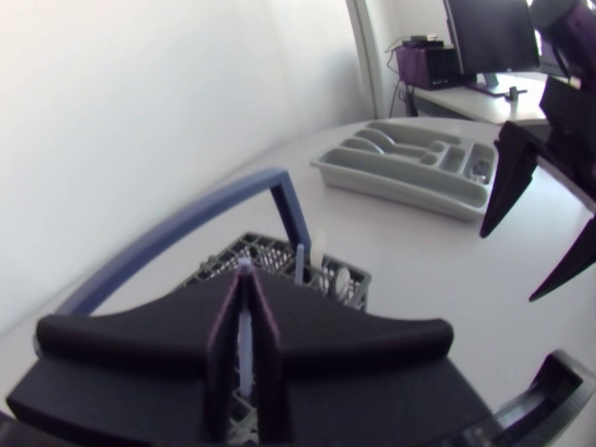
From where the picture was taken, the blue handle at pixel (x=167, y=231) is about 150 mm away.
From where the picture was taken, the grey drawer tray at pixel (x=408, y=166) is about 521 mm away.
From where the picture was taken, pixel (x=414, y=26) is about 1617 mm away.
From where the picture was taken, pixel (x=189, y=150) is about 643 mm away.
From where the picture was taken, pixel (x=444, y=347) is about 45 mm away.
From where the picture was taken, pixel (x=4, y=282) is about 335 mm away.
